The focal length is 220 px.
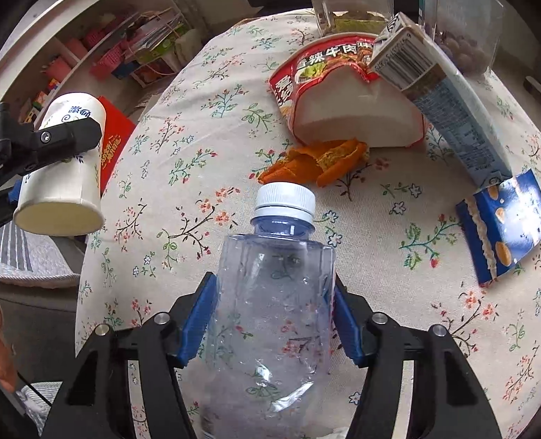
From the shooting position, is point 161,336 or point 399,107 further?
point 399,107

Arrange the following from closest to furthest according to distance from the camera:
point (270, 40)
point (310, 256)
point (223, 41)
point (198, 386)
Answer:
point (310, 256)
point (198, 386)
point (270, 40)
point (223, 41)

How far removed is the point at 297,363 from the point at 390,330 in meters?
0.043

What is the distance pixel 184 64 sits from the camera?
0.826 meters

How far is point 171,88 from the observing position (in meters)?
0.268

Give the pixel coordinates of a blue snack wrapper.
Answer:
[507, 222]

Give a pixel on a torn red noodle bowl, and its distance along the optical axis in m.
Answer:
[346,110], 0.109 m

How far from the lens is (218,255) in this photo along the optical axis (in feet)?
0.478

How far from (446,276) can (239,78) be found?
266 mm

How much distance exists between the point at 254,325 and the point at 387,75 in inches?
5.20

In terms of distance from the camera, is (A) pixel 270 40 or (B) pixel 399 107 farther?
(A) pixel 270 40

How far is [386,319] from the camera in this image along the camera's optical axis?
0.072 m

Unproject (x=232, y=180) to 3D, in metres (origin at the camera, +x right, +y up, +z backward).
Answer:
(-0.029, 0.030, -0.162)

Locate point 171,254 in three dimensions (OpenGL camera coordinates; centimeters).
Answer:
(-8.0, -2.8, -15.9)

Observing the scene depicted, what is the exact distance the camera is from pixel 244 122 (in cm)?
17.8

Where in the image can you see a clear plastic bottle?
(272, 310)

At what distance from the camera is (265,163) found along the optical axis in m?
0.158

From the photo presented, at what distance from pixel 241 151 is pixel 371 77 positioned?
4.48 inches

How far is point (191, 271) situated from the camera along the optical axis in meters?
0.148

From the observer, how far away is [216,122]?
19.1 cm

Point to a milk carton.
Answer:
(444,96)
